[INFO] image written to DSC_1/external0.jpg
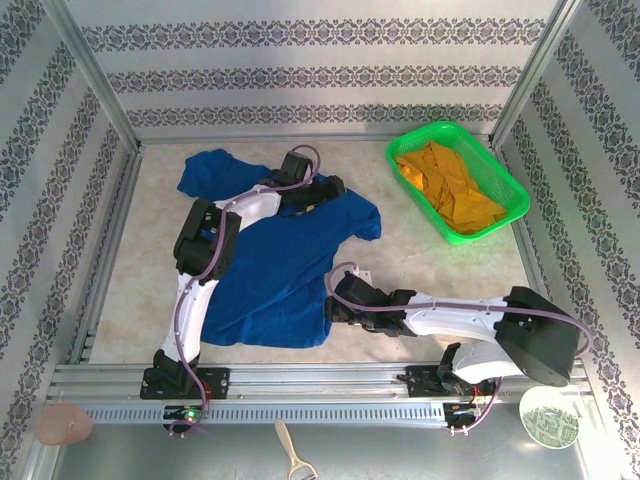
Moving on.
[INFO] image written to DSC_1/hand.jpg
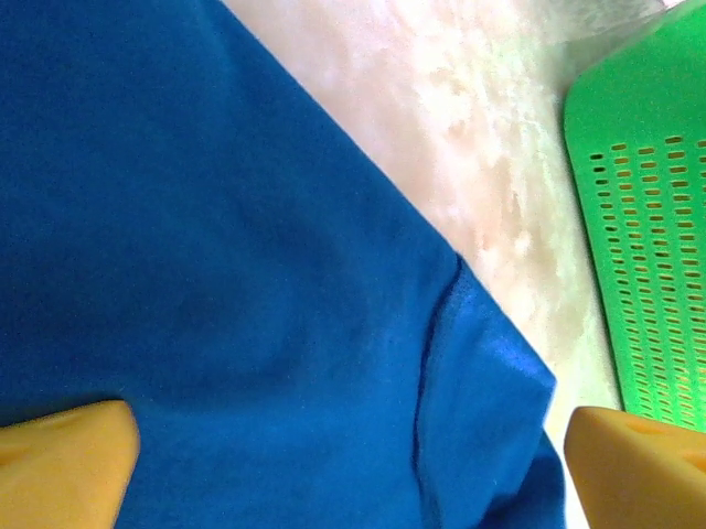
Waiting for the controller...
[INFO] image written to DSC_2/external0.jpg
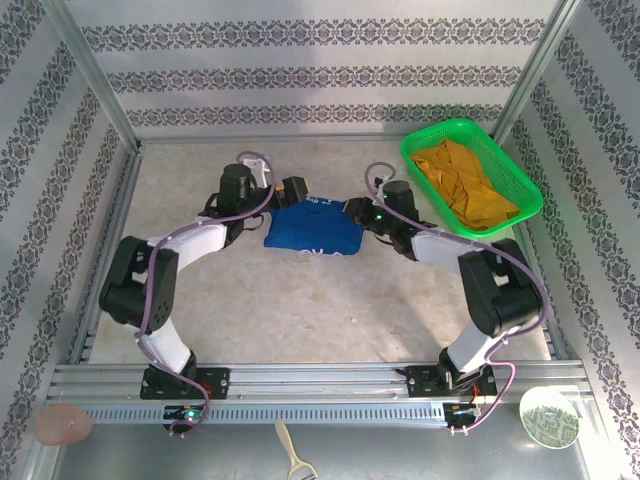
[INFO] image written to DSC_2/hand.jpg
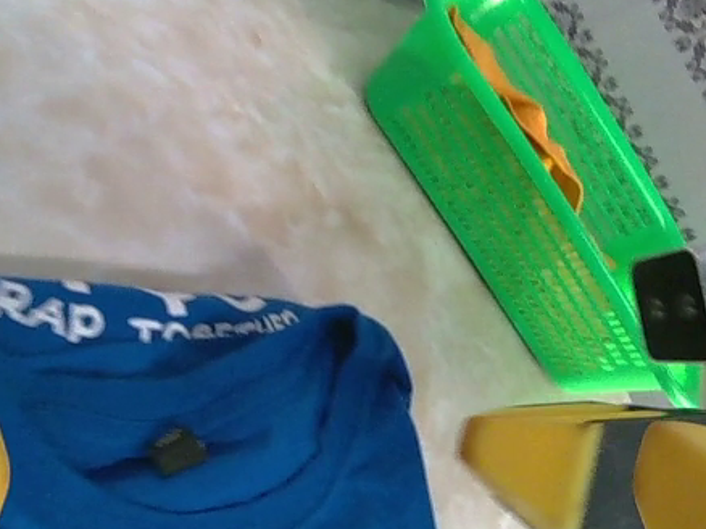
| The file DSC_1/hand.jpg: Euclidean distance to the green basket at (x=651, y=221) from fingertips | 215 mm |
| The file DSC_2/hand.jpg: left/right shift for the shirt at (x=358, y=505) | Right 16 mm |
